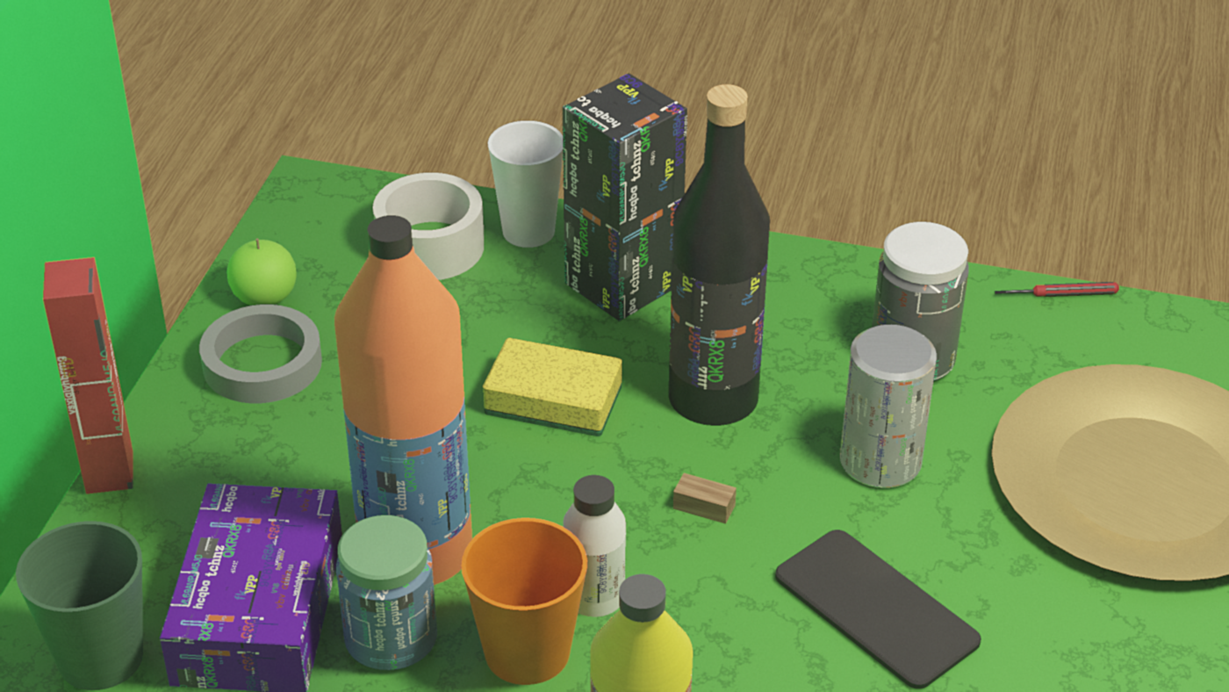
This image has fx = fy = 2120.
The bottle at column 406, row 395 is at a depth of 1.49 meters.
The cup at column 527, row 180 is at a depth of 1.88 meters.
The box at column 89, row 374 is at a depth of 1.61 meters.
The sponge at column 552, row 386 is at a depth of 1.74 meters.
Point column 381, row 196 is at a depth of 1.91 meters.
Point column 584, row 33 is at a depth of 3.96 meters.
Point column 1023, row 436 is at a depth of 1.73 meters.
